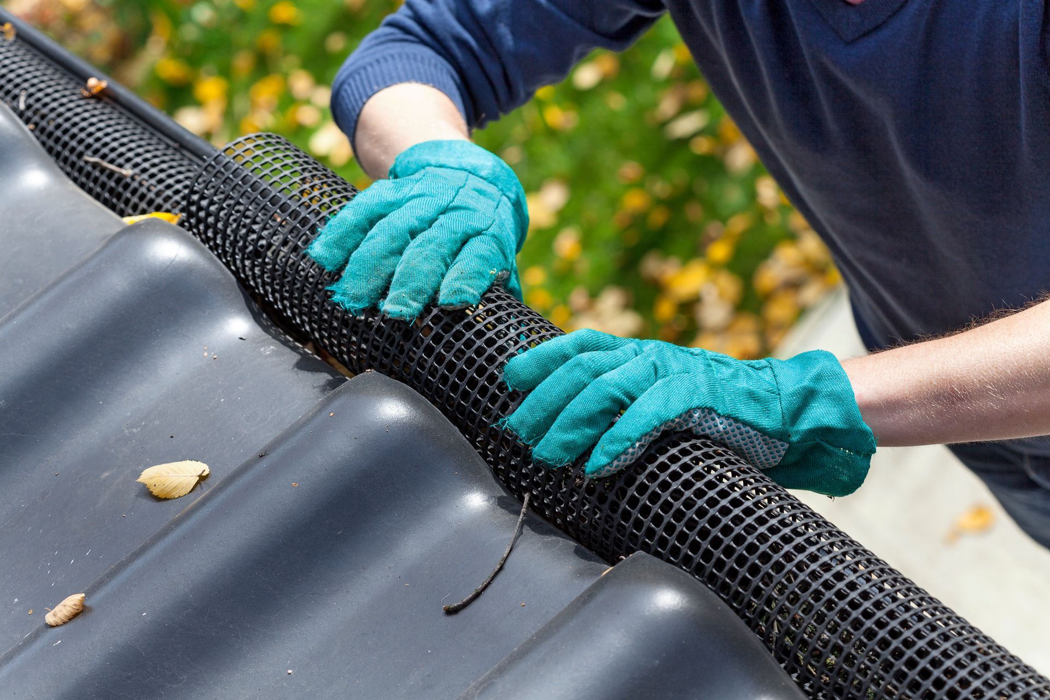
The small twig at pixel <496, 570> sits 646 mm from the camera.
The span of the small twig at pixel <496, 570> from edge to edge is 3 mm.
The distance from the camera to the ribbed knit cuff at pixel <389, 76> is 922 mm.
Between the glove cuff at pixel <470, 165> and the teal work glove at pixel <693, 400>, the one that lies farther from the camera is the glove cuff.
Edge to edge, the ribbed knit cuff at pixel <389, 76> spans 89 mm.
